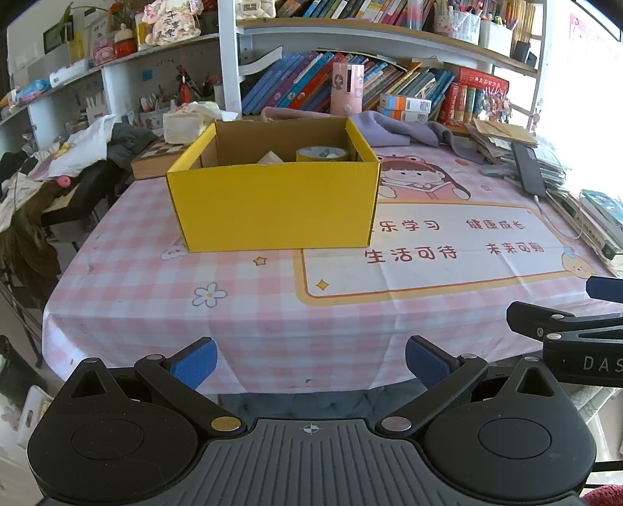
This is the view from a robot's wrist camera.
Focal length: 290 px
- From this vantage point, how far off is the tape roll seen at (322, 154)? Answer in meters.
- 0.425 m
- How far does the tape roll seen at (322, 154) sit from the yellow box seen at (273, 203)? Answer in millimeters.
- 163 mm
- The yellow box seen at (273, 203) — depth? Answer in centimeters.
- 31.4 cm
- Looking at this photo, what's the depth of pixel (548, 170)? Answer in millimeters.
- 556 mm
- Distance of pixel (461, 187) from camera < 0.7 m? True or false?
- True
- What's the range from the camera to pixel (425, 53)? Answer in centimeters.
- 73.5 cm
